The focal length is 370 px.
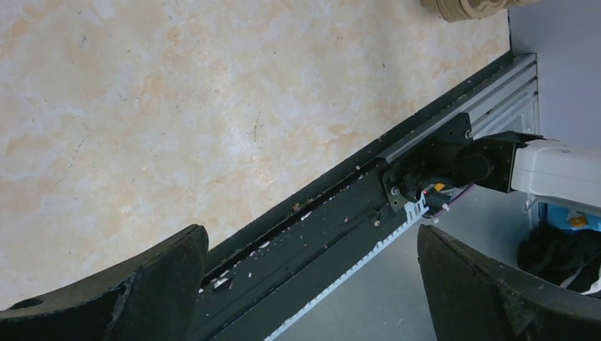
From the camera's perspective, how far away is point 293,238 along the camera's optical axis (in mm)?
460

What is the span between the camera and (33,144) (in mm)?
303

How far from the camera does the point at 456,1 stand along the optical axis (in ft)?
1.494

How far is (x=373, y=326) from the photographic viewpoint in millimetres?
573

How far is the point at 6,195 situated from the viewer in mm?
300

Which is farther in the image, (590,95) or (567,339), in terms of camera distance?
(590,95)

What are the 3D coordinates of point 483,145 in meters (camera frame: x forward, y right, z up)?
(0.445, 0.224, 0.030)

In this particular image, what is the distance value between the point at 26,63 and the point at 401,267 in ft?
1.741

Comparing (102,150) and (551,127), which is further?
(551,127)

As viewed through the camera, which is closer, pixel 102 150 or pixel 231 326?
pixel 102 150

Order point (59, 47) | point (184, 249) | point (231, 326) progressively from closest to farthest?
point (184, 249)
point (59, 47)
point (231, 326)

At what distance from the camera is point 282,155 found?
43.1 centimetres

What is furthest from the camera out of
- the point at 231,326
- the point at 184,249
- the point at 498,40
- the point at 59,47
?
the point at 498,40

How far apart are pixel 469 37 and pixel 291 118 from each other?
33.5 cm

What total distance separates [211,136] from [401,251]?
0.356 m

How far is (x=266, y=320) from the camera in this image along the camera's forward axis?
0.458 m

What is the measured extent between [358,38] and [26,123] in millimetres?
350

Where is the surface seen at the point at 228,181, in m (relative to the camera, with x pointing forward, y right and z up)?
(0.400, -0.078, -0.012)

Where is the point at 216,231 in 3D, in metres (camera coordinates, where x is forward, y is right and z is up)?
(0.405, -0.092, -0.067)

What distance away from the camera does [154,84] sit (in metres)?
0.342

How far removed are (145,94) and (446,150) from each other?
15.24 inches

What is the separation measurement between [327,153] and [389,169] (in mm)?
107

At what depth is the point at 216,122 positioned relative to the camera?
380 mm
